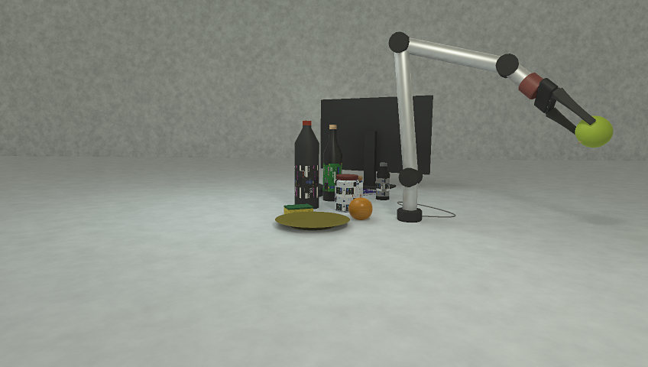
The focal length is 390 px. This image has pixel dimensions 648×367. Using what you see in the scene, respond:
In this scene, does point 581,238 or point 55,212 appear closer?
point 581,238

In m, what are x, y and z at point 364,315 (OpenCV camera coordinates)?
(0.061, 0.195, 0.583)

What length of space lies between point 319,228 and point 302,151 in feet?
1.223

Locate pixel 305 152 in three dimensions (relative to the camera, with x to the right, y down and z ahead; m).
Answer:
(-0.065, -0.107, 1.363)

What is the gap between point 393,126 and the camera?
189.7cm

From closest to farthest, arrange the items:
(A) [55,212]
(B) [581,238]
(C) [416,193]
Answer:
(B) [581,238] < (C) [416,193] < (A) [55,212]

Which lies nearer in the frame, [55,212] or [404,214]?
[404,214]

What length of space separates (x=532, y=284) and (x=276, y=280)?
0.465 metres

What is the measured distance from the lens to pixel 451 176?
2540 mm

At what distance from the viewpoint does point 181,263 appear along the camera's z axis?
2.652ft

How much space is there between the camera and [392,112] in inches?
74.51

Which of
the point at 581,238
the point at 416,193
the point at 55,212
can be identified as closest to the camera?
the point at 581,238

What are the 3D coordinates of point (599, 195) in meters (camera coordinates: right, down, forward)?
(1.241, 0.053, 1.774)

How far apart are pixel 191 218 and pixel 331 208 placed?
1.569 ft

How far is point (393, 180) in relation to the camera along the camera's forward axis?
230.4 cm

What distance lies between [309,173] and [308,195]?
7.6cm

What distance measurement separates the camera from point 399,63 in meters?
1.171

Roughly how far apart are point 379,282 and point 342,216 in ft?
1.613

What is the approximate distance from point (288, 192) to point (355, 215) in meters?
0.651

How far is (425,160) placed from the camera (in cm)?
183.9

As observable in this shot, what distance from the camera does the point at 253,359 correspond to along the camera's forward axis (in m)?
0.467

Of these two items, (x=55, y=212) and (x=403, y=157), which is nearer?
(x=403, y=157)

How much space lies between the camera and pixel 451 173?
2.688m
